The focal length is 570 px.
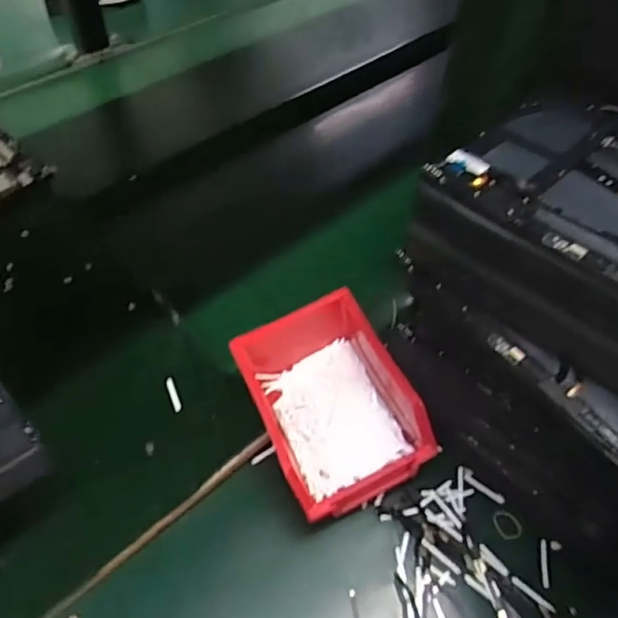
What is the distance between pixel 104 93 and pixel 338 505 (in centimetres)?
79.4

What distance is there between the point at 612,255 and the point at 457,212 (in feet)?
0.260

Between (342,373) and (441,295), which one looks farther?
(342,373)

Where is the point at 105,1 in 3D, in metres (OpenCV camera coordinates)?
(-0.359, -0.546, 0.966)

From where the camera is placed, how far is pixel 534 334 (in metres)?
0.314

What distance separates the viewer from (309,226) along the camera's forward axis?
0.666m

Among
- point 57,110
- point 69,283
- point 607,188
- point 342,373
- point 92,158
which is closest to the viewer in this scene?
point 607,188

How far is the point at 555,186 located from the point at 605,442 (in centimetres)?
13.8

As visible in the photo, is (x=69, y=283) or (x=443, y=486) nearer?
(x=443, y=486)

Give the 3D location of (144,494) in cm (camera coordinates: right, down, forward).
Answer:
(-12.6, 14.0, 44.3)

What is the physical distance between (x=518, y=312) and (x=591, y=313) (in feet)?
0.129

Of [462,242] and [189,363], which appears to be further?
[189,363]

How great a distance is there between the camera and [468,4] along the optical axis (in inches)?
13.71

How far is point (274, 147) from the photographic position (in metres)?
0.742

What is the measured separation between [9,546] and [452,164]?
399 mm

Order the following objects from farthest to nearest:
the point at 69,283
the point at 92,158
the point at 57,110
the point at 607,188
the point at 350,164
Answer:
the point at 92,158 > the point at 57,110 > the point at 350,164 > the point at 69,283 > the point at 607,188

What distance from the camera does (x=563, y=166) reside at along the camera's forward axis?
326 millimetres

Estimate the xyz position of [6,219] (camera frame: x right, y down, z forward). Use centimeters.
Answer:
(-33.6, -10.2, 62.3)

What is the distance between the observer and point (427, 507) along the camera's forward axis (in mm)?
443

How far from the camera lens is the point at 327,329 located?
0.481 m

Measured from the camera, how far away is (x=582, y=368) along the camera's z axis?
0.301m

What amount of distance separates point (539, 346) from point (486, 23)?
200 mm

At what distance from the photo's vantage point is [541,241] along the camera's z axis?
11.25 inches
